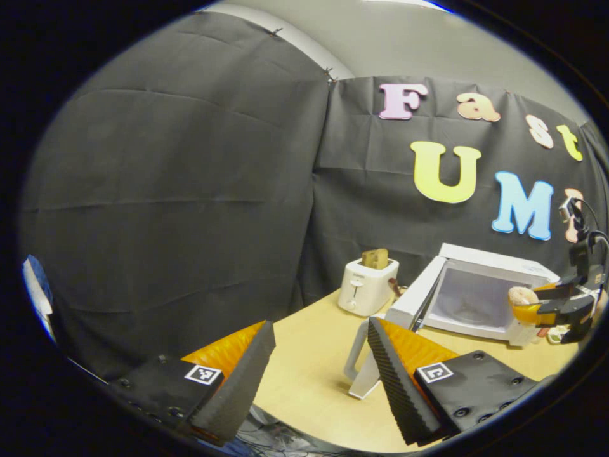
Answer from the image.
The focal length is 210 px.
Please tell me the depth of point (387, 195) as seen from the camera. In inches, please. Close to 36.9 in.
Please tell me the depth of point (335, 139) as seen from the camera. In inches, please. Close to 42.0 in.
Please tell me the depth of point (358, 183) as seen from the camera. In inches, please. Close to 39.8 in.
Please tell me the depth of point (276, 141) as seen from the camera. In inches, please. Close to 33.4 in.
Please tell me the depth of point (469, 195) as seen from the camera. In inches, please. Close to 27.8 in.
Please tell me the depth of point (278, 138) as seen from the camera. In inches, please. Close to 33.6 in.
